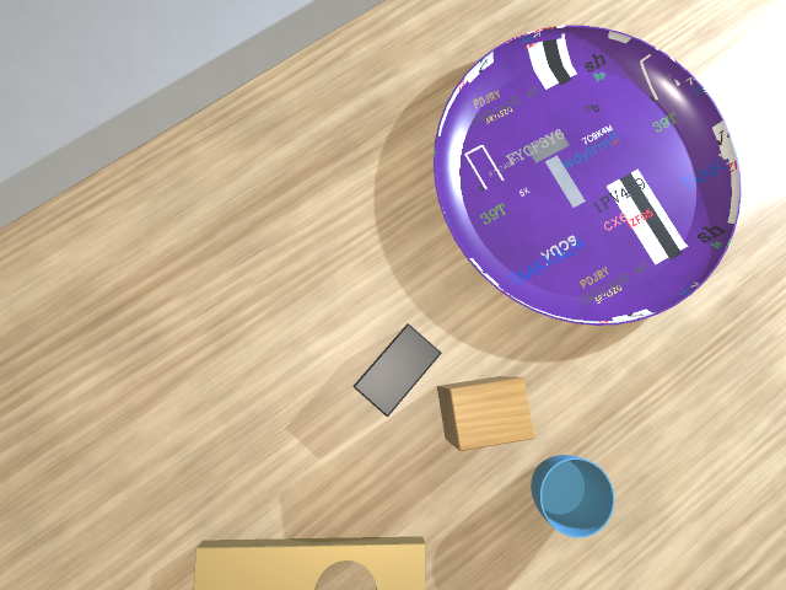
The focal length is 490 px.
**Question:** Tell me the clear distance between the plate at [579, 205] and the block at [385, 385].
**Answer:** ~6.7 cm.

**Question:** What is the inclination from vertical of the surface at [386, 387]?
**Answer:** ~90°.

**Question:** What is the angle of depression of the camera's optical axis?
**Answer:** ~81°.

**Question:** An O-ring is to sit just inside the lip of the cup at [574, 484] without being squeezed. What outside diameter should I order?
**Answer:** ~5.2 cm.

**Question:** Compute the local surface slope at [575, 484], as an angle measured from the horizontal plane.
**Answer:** ~0°.

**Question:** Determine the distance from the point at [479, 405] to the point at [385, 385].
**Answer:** ~7.3 cm.

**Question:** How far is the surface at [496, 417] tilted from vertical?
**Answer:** ~90°.

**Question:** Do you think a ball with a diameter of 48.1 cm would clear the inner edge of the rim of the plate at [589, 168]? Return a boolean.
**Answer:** False

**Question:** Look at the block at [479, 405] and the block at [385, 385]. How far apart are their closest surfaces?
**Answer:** ~1.6 cm.

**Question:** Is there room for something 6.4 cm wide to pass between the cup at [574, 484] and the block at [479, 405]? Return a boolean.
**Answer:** False

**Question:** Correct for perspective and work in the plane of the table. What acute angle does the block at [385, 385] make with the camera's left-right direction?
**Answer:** ~49°.

